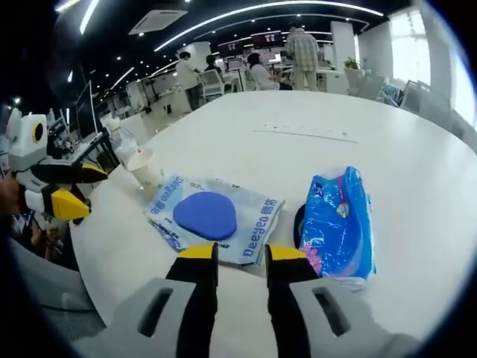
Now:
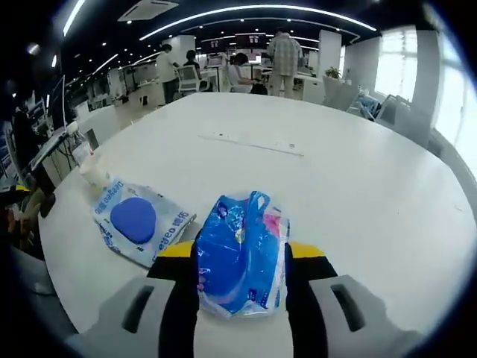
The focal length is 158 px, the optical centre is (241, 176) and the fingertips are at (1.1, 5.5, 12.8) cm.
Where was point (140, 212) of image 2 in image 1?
[214, 206]
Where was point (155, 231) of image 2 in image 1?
[238, 223]
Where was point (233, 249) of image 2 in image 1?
[337, 224]
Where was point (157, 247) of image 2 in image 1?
[249, 239]
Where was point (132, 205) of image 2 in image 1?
[201, 200]
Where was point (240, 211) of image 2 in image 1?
[335, 189]
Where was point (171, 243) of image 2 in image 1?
[267, 232]
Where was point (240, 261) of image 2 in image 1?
[350, 233]
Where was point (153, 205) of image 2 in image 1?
[228, 197]
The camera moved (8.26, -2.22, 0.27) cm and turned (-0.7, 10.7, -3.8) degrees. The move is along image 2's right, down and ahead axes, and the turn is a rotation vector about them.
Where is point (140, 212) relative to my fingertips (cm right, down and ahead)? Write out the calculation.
In image 1: (214, 206)
Lens distortion: too large to triangulate
Estimated depth ≈ 22.0 cm
Right of the camera ≈ -16.8 cm
Down from the camera ≈ 6.1 cm
Offset = (right, down, depth) - fingertips = (-16.8, 6.1, 22.0) - (1.1, 5.5, 12.8) = (-17.9, 0.6, 9.2) cm
Would the fingertips close on that exact spot? no
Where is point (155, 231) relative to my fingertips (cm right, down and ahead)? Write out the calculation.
In image 1: (238, 223)
Lens distortion: too large to triangulate
Estimated depth ≈ 20.0 cm
Right of the camera ≈ -12.8 cm
Down from the camera ≈ 8.2 cm
Offset = (right, down, depth) - fingertips = (-12.8, 8.2, 20.0) - (1.1, 5.5, 12.8) = (-13.9, 2.7, 7.2) cm
Would the fingertips close on that exact spot? no
